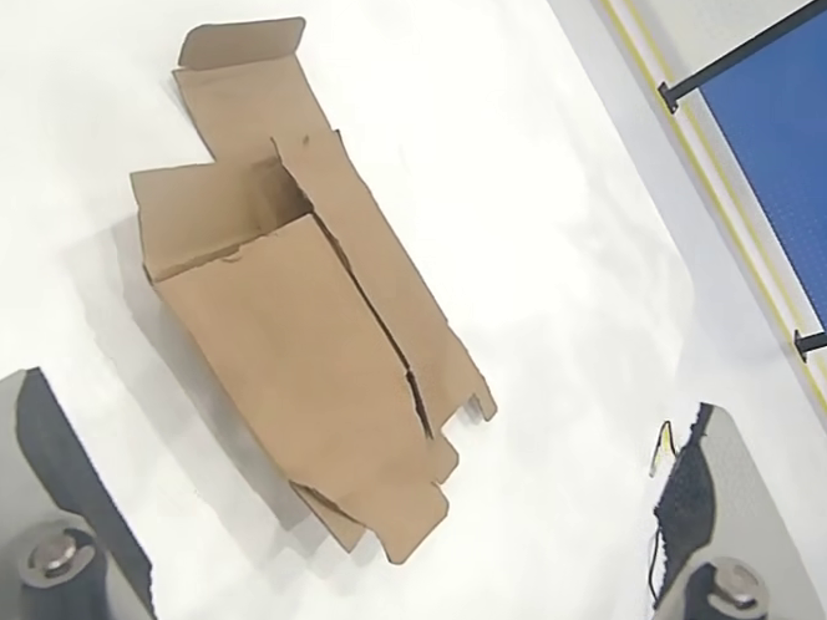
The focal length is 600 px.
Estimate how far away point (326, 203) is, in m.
0.26
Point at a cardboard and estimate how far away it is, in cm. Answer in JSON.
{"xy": [272, 252], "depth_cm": 22.8}
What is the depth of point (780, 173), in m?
2.62
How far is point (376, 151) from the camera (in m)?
0.33
